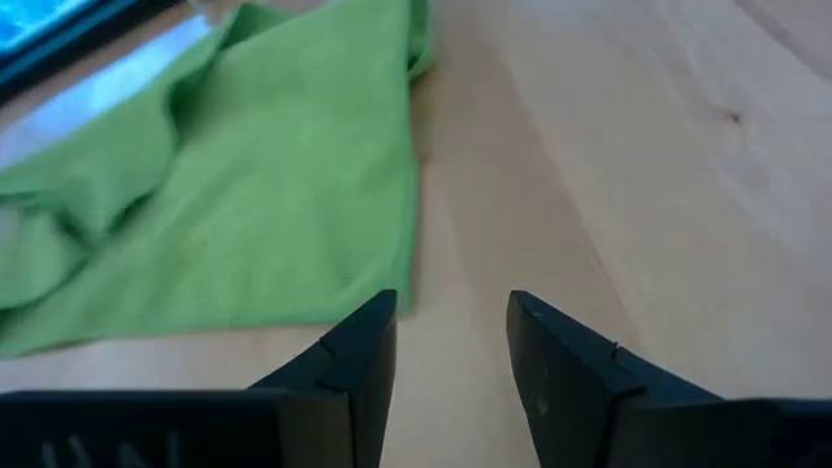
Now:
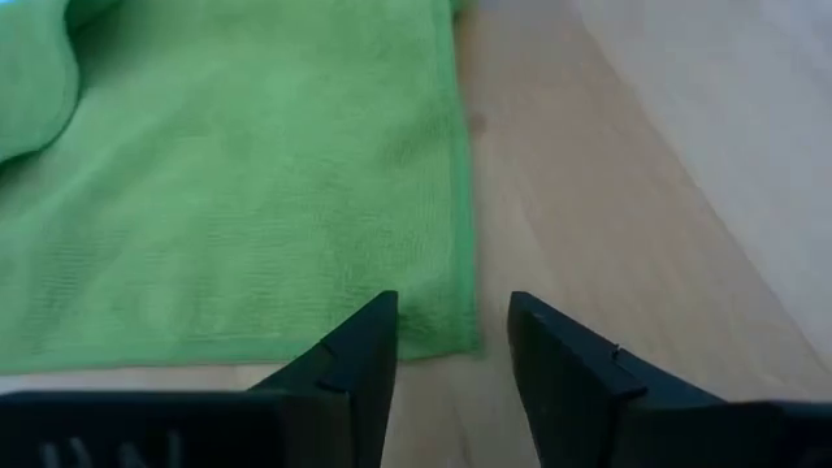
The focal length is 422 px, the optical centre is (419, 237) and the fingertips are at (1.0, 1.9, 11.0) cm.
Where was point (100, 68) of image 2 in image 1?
[192, 132]
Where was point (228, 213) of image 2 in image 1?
[265, 229]
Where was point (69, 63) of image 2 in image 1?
[171, 131]
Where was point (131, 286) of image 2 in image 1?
[208, 280]
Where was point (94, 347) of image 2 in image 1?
[187, 318]
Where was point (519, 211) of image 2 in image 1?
[448, 220]
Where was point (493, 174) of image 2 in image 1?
[433, 195]
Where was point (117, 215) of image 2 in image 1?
[198, 234]
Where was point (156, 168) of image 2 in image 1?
[222, 201]
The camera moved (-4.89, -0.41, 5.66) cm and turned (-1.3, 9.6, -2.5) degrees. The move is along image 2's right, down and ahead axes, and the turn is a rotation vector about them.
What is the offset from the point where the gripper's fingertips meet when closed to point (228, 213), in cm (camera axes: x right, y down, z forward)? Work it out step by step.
Match in image 1: (265, 229)
Lens distortion: small
With the camera's turn undone = (265, 229) rotated by (1.3, -9.6, 2.5) degrees = (179, 209)
Shift in x = 179 − 228 = -49 px
Pixels from centre = 179 − 419 = -240 px
Depth = (focal length × move right − pixels from centre × move ahead) ÷ shift = (422 × (-4.89) − (-240) × 5.66) ÷ (-49) = (-2063.58 − (-1358.4)) ÷ (-49) = -705.18 ÷ (-49) = 14.4 cm
Right of the camera = (x − centre x) × depth ÷ focal length = (228 − 419) × 14.4 ÷ 422 = -6.5 cm
Down from the camera = (y − centre y) × depth ÷ focal length = (213 − 237) × 14.4 ÷ 422 = -0.8 cm
Offset = (right, down, depth) − fingertips = (-6.5, -0.8, 14.4) − (1.0, 1.9, 11.0) = (-7.5, -2.7, 3.4) cm
Would closing now pinch that exact spot? no
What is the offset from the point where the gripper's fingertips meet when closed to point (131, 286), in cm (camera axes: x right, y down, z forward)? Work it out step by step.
Match in image 1: (208, 280)
Lens distortion: small
With the camera's turn undone = (208, 280) rotated by (1.3, -9.6, 2.5) degrees = (109, 263)
Shift in y = 263 − 286 = -23 px
Pixels from centre = 263 − 237 = 26 px
Depth = (focal length × move down − pixels from centre × move ahead) ÷ shift = (422 × (-0.41) − 26 × 5.66) ÷ (-23) = (-173.02 − 147.16) ÷ (-23) = -320.18 ÷ (-23) = 13.9 cm
Right of the camera = (x − centre x) × depth ÷ focal length = (131 − 419) × 13.9 ÷ 422 = -9.5 cm
Down from the camera = (y − centre y) × depth ÷ focal length = (286 − 237) × 13.9 ÷ 422 = 1.6 cm
Offset = (right, down, depth) − fingertips = (-9.5, 1.6, 13.9) − (1.0, 1.9, 11.0) = (-10.5, -0.3, 2.9) cm
Would closing now pinch that exact spot? no
